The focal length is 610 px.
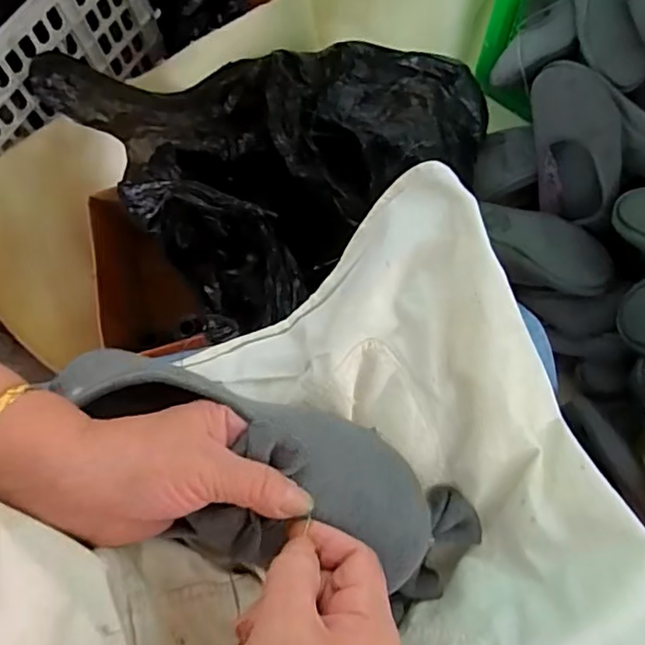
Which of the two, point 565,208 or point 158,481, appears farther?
point 565,208

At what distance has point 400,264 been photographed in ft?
1.262

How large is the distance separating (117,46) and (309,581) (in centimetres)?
84.8

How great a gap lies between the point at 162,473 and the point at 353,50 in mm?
668

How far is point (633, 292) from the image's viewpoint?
67.9cm

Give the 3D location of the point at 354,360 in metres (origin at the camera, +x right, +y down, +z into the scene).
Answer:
(0.020, 0.024, 0.380)

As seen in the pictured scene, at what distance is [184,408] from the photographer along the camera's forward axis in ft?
1.085

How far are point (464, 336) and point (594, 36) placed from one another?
0.564 m

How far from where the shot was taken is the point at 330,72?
76.6 cm

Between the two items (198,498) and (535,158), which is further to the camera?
(535,158)

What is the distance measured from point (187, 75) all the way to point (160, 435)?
61.2 centimetres

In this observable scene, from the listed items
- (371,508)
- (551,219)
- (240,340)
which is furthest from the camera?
(551,219)

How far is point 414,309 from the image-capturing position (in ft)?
1.277

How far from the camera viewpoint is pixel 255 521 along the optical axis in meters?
0.330

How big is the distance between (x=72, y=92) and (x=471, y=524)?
26.72 inches

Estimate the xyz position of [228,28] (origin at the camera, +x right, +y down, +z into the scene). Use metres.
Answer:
(-0.119, -0.376, 0.777)

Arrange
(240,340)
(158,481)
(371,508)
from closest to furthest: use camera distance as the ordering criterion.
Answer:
(158,481) → (371,508) → (240,340)

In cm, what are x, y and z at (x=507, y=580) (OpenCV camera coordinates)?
(12.2, 16.9, 39.4)

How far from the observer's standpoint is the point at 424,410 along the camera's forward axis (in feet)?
1.285

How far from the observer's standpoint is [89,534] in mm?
307

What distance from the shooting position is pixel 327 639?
0.263 metres

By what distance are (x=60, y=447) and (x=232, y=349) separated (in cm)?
15.4
